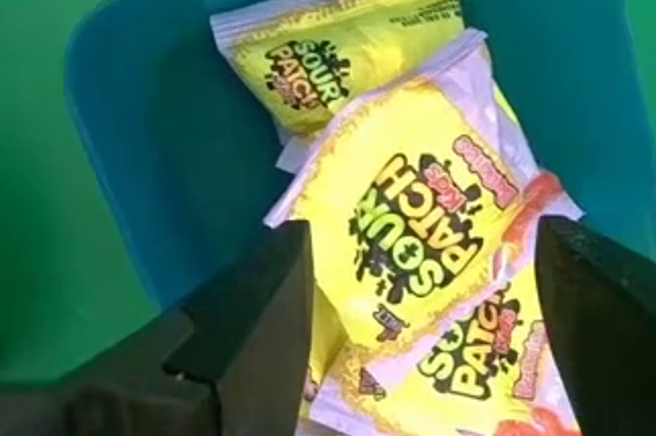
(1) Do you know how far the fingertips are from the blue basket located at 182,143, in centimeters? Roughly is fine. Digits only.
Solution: 12
